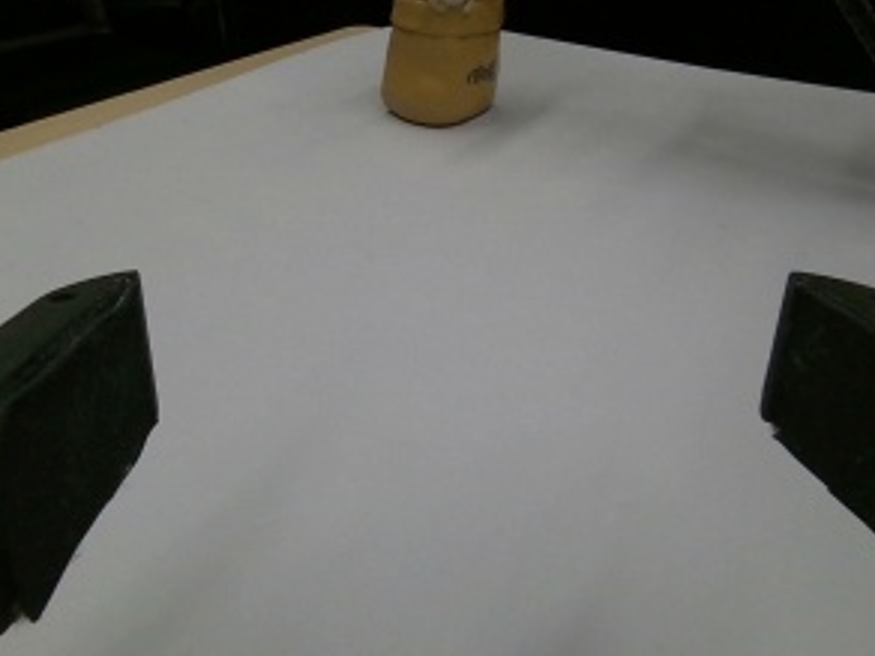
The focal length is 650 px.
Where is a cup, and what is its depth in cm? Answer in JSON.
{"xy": [447, 61], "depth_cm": 41.8}
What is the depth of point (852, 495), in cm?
8.4
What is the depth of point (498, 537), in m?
0.189
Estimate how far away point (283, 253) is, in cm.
31.3
